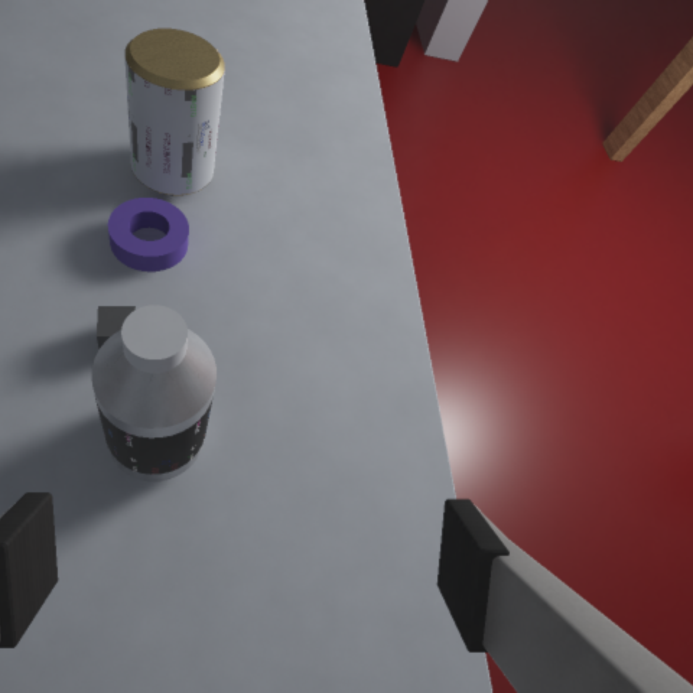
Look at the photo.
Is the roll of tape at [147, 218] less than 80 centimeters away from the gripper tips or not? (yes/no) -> Yes.
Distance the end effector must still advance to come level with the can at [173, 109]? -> 29.6 centimeters more.
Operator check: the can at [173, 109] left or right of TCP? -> Left.
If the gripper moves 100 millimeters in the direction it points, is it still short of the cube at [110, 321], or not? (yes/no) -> Yes.
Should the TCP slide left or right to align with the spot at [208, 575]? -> Left, judging by the image.
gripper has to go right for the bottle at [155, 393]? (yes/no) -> No.
